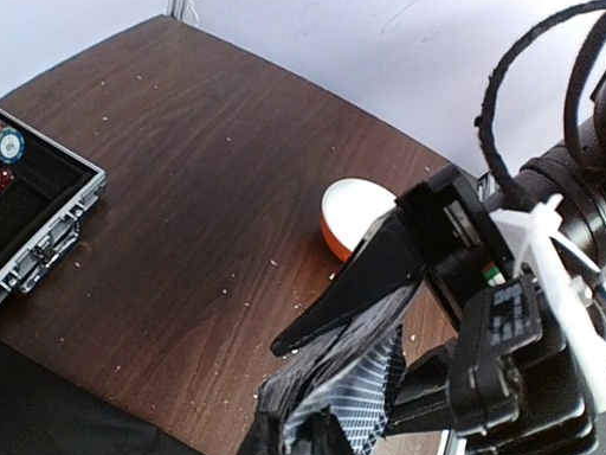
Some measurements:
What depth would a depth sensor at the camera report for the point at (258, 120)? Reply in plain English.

22.6in.

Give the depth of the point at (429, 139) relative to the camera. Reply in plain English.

Roughly 28.9in.

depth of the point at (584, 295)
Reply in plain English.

2.7in from the camera.

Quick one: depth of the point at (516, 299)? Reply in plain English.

3.2in or so.

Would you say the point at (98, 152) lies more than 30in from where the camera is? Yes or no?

No.

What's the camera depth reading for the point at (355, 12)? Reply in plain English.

It's about 25.0in away.

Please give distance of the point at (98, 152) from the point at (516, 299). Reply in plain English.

Just about 18.8in.

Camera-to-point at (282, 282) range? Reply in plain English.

Depth: 16.5in.

